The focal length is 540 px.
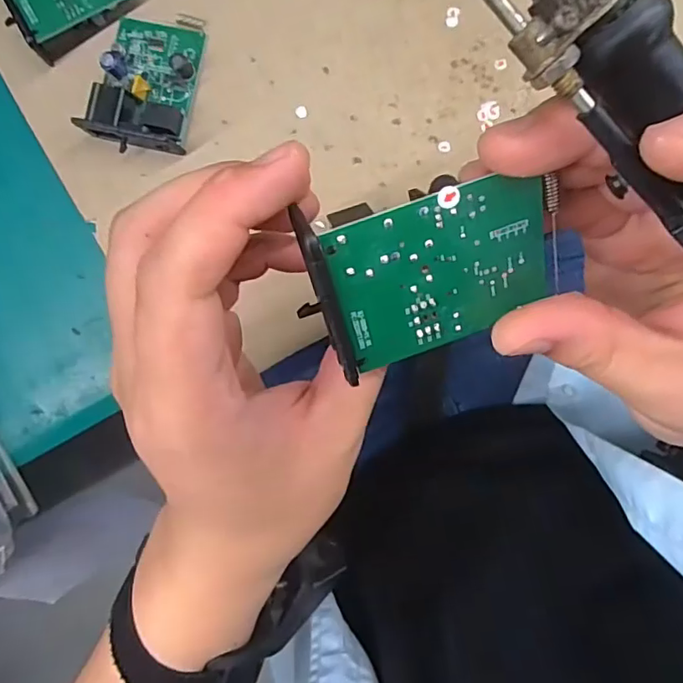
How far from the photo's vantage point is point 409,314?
0.161 m

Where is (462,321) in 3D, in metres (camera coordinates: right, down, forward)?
(0.037, -0.006, 0.167)

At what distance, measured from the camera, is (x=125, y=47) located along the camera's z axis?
281mm

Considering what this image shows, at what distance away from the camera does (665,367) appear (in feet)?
0.537

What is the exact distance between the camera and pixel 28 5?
0.266 m

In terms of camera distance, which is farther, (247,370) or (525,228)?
(247,370)

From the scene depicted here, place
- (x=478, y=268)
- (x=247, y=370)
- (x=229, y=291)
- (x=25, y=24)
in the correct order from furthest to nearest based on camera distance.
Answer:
(x=25, y=24) → (x=247, y=370) → (x=229, y=291) → (x=478, y=268)

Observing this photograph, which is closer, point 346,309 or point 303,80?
point 346,309

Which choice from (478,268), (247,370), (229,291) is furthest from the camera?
(247,370)

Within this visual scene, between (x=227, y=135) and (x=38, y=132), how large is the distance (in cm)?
10.7

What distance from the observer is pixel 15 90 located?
28.9cm

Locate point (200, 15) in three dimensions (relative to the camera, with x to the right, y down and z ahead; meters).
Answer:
(-0.075, -0.175, 0.279)

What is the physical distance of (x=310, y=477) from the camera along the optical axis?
182 millimetres

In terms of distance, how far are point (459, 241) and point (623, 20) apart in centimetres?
6.2

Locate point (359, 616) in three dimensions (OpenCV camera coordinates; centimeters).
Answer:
(1.0, 14.8, 30.6)

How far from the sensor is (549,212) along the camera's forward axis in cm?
15.3

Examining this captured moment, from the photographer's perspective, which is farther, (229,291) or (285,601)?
(285,601)

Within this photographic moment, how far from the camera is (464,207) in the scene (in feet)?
0.473

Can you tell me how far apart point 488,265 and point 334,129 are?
0.162 meters

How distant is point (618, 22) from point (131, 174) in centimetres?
25.5

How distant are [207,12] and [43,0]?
0.272ft

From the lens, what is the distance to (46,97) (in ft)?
0.959

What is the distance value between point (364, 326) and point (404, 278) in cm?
1.9
